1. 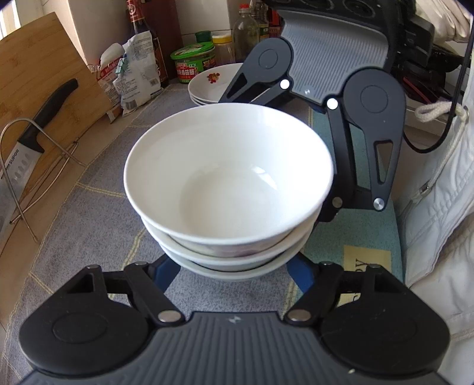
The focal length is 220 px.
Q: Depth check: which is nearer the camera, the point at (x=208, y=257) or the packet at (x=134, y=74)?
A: the point at (x=208, y=257)
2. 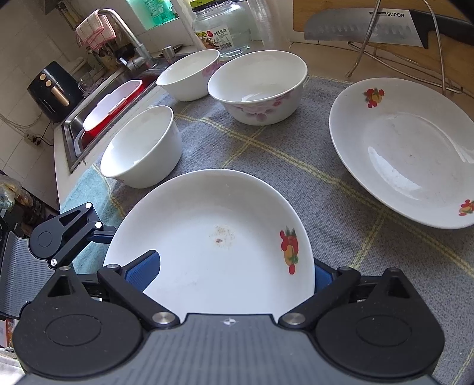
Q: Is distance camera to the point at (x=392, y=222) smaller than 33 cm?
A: yes
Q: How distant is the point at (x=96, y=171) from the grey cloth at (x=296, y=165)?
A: ~32.8 cm
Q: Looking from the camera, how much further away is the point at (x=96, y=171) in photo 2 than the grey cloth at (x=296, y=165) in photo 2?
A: ~13.9 cm
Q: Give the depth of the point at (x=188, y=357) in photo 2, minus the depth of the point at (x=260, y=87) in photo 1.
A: -11.7 cm
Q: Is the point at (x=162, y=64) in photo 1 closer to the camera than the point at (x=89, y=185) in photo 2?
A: no
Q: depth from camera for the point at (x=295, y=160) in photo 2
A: ~20.0 cm
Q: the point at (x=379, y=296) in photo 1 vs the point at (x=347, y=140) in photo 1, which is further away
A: the point at (x=347, y=140) in photo 1
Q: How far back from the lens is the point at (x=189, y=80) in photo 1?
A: ~44.6 cm
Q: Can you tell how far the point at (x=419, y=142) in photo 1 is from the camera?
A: ~36.6 cm
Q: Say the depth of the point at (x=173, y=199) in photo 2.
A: ~17.5 cm
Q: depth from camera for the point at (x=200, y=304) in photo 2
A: ~14.4 cm
